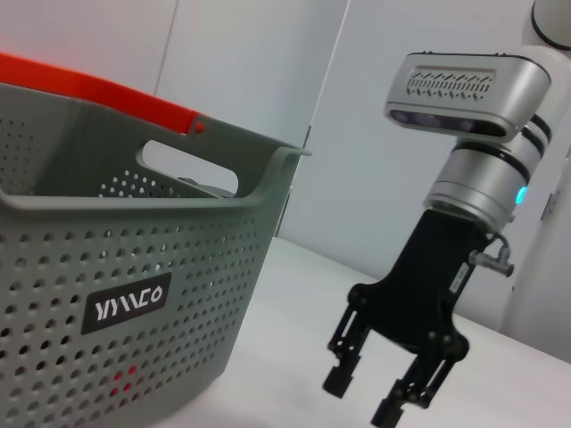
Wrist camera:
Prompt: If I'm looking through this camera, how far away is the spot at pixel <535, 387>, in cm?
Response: 63.9 cm

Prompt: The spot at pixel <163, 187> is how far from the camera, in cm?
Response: 50.0 cm

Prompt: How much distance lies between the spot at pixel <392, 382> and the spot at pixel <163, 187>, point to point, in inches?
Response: 11.3 in

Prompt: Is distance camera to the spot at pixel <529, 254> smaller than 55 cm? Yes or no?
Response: no

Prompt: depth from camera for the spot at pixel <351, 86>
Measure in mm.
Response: 921 mm

